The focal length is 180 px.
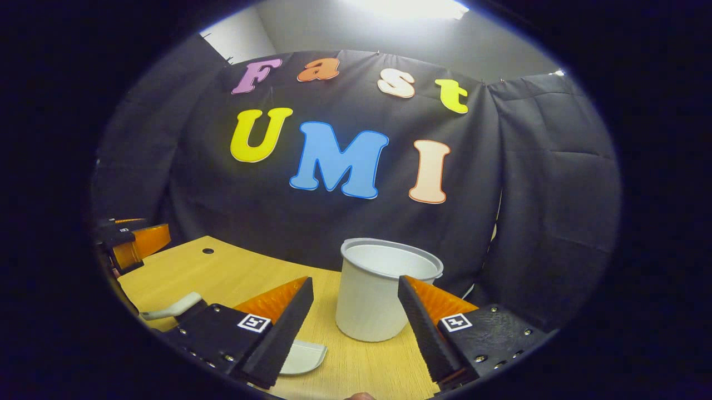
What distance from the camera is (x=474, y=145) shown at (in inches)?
24.44

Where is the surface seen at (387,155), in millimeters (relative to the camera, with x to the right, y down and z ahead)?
(116, -212, 646)

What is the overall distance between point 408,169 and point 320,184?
34.1 cm

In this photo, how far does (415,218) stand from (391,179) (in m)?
0.192

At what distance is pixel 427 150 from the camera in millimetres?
636

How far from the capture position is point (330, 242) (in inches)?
26.24

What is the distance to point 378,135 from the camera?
64.1cm

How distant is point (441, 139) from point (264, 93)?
2.858 ft

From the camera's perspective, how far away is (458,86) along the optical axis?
2.015 ft

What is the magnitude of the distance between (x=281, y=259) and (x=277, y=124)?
25.77 inches

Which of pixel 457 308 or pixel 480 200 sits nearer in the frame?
pixel 457 308

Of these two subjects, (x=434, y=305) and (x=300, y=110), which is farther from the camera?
(x=300, y=110)

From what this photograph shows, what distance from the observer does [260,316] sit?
7.1cm

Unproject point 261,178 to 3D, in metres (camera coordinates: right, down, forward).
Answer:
(-0.393, -0.123, 0.650)

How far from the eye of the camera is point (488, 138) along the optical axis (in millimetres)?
597

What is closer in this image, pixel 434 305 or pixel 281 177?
pixel 434 305

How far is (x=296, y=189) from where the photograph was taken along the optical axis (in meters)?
0.654

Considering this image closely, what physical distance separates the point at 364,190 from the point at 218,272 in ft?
2.020

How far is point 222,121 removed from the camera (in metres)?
0.620

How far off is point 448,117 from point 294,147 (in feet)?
2.228

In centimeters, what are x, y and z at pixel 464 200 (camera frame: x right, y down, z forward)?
(43.7, -1.7, 63.6)
